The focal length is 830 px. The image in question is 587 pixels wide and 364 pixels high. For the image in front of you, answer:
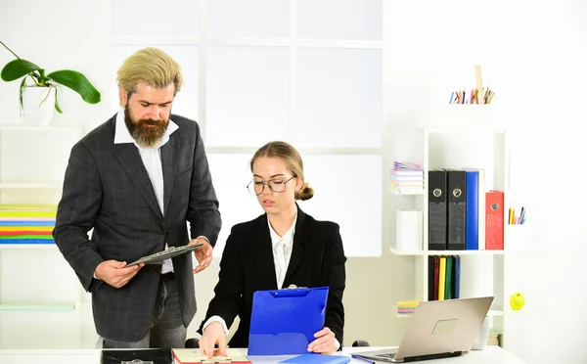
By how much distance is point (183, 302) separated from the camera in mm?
3057

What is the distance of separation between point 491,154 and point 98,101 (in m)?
2.20

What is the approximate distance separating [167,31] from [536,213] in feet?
7.60

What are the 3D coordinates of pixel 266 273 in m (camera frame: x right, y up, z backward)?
(-0.10, -0.33, -3.03)

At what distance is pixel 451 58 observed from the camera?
4.66 meters

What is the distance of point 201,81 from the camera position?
4566mm

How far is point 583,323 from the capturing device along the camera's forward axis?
484cm

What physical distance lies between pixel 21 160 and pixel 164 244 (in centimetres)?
181

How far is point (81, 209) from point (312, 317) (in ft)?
2.97

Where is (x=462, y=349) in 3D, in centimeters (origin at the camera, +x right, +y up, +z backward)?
(58, -58, -287)

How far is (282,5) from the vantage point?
464 cm

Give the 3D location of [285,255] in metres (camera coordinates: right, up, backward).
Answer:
(-0.03, -0.27, -3.10)

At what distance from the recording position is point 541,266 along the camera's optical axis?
479cm

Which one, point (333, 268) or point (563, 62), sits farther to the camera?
point (563, 62)

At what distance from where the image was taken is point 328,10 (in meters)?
4.67

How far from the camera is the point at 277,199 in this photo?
3.03m

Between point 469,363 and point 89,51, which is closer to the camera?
point 469,363

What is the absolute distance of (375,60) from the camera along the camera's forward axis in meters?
4.68

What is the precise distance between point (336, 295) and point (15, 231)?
6.67 feet

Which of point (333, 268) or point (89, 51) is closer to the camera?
point (333, 268)

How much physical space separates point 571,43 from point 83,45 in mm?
2724
